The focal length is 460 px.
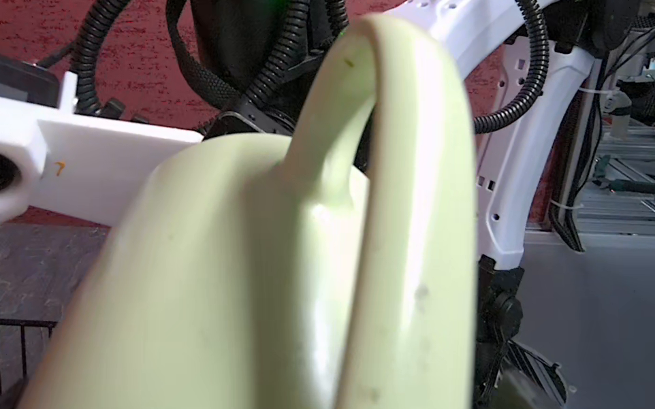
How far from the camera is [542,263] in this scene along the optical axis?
74.7cm

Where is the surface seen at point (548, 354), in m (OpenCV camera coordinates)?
(0.248, 0.155, 0.593)

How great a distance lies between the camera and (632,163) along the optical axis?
112.2 cm

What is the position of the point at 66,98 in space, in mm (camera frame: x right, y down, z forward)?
(-88, -33, 142)

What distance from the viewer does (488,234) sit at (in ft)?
1.441

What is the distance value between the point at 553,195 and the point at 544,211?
0.033 m

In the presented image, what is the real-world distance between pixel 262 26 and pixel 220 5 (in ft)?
0.067

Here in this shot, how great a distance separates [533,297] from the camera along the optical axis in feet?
2.224

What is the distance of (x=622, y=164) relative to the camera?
1094 mm

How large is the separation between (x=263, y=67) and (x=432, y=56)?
0.501 ft

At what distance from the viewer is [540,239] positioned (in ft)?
2.647

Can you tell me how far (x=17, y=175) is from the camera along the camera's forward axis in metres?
0.138

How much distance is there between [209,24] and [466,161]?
0.164m

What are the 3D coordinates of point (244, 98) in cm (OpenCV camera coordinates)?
(-3.9, -4.6, 20.3)

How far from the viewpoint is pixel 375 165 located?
58 millimetres

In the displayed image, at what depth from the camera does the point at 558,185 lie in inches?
31.27
